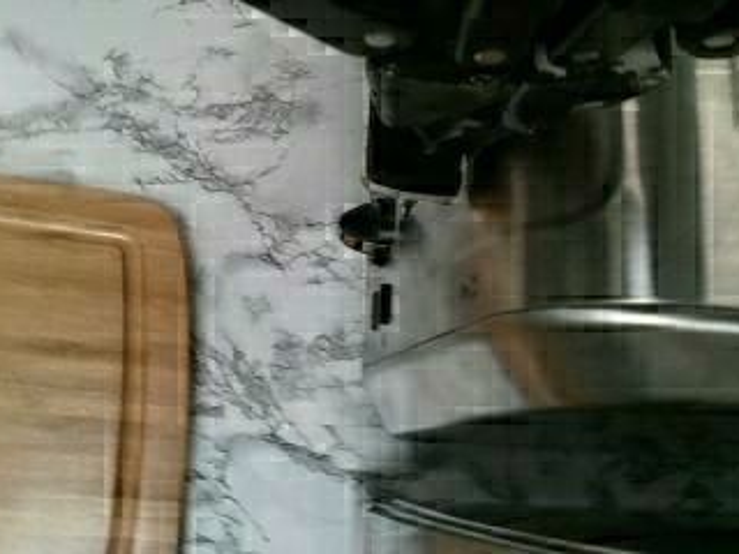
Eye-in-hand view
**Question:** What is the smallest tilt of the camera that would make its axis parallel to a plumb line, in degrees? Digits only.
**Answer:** 19

